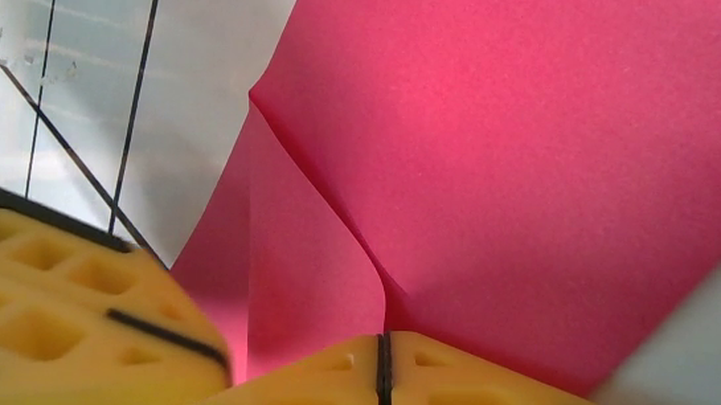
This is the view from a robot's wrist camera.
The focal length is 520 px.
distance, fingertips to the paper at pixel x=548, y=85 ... 5 cm
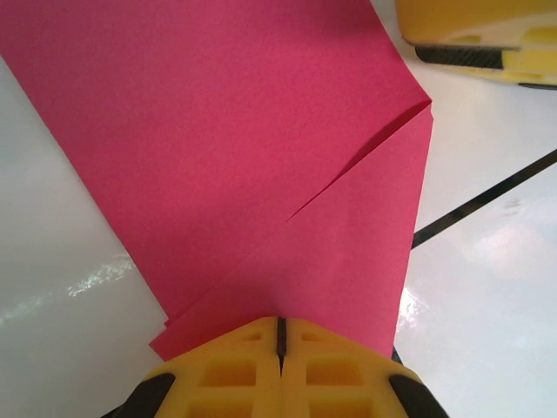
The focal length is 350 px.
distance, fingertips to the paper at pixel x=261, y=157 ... 5 cm
